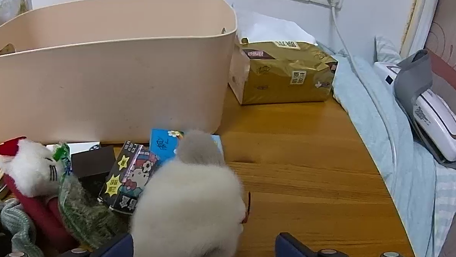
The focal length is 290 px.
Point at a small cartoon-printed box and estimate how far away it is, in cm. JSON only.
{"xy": [129, 175], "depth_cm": 20.3}
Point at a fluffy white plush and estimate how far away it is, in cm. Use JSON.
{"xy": [186, 227], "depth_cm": 16.8}
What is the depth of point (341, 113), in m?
0.365
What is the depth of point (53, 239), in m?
0.186
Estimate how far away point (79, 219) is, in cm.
17.3
